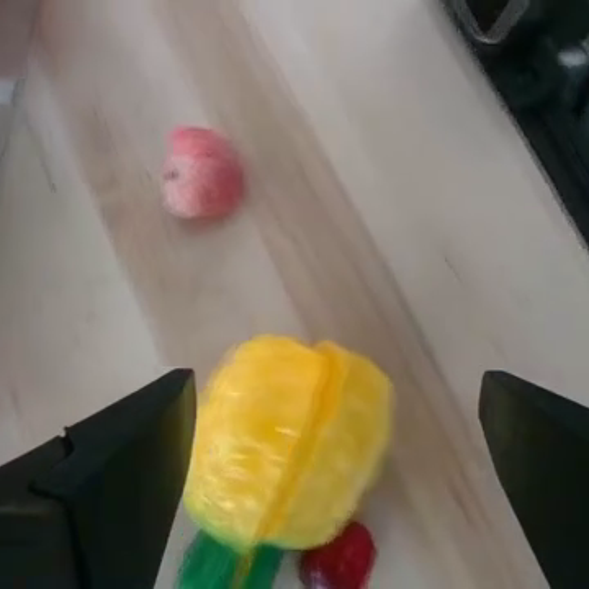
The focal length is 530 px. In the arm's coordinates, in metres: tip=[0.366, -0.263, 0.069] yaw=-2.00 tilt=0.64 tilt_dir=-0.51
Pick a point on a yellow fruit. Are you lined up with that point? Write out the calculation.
Yellow fruit: pixel (288, 439)
Going straight down, the gripper lands at: (333, 398)
Gap right in the picture ≈ -0.010 m
Gap up in the picture ≈ -0.009 m
Picture right, in the arm's axes = (cos(yaw), sin(yaw)) = (cos(-2.00), sin(-2.00)) = (-0.416, -0.909)
Picture up, in the arm's axes = (-sin(yaw), cos(yaw)) = (0.909, -0.416)
Move = gap right × picture right + gap up × picture up = -0.010 × (-0.416, -0.909) + (-0.009) × (0.909, -0.416) = (-0.004, 0.013) m
Target = tip + move = (0.366, -0.263) + (-0.004, 0.013) = (0.362, -0.250) m
Length of the move = √((-0.004)² + 0.013²) = 0.014 m
Lined up (within 0.02 m)? 0.014 < 0.02, so yes
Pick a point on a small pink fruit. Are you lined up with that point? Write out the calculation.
Small pink fruit: pixel (202, 172)
Going straight down, the gripper lands at: (333, 398)
Gap right in the picture ≈ -0.035 m
Gap up in the picture ≈ 0.067 m
Picture right, in the arm's axes = (cos(yaw), sin(yaw)) = (cos(-2.00), sin(-2.00)) = (-0.416, -0.909)
Picture up, in the arm's axes = (-sin(yaw), cos(yaw)) = (0.909, -0.416)
Move = gap right × picture right + gap up × picture up = -0.035 × (-0.416, -0.909) + 0.067 × (0.909, -0.416) = (0.075, 0.004) m
Target = tip + move = (0.366, -0.263) + (0.075, 0.004) = (0.441, -0.259) m
Length of the move = √(0.075² + 0.004²) = 0.075 m
Lined up (within 0.02 m)? 0.075 ≥ 0.02, so no
